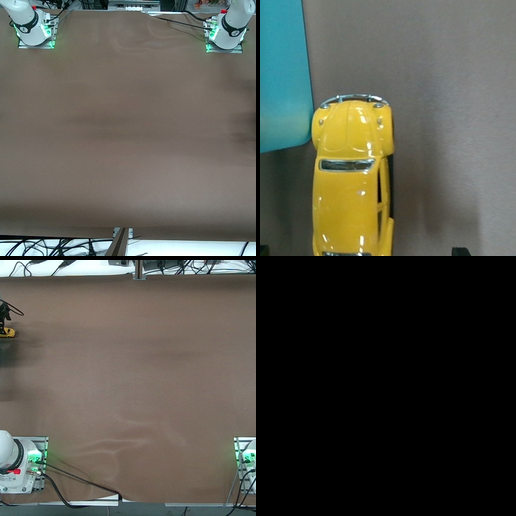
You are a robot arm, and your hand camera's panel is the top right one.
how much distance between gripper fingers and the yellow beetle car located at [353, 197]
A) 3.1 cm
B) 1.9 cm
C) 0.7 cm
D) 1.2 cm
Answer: A) 3.1 cm
